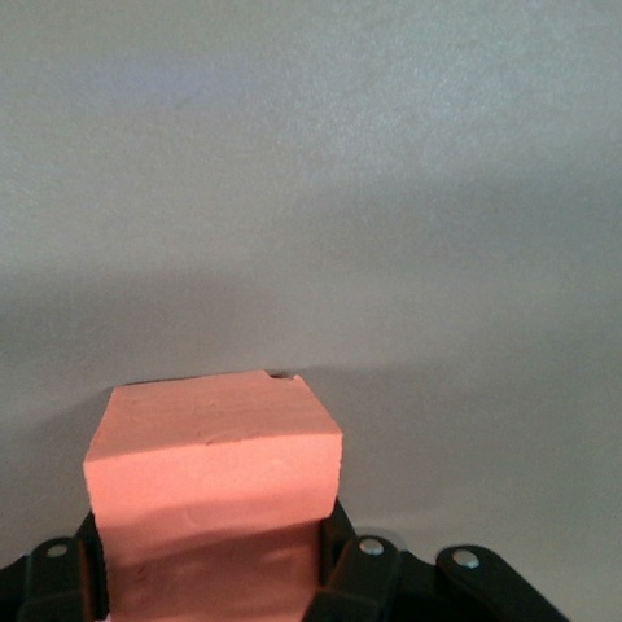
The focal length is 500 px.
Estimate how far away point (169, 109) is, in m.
0.156
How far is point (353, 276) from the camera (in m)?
0.170
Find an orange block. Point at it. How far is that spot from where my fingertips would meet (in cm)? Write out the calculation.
Where the fingertips would meet: at (221, 495), depth: about 16.4 cm
Orange block: at (213, 472), depth: about 11.9 cm
Ahead = object depth - fingertip depth = 11.9 - 16.4 = -4.5 cm
Right of the fingertips: about 0.1 cm
Down from the fingertips: about -2.2 cm
Straight-line distance = sqrt(ahead^2 + right^2 + down^2) = sqrt((-4.5)^2 + 0.1^2 + (-2.2)^2) = 5.0 cm
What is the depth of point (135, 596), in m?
0.125
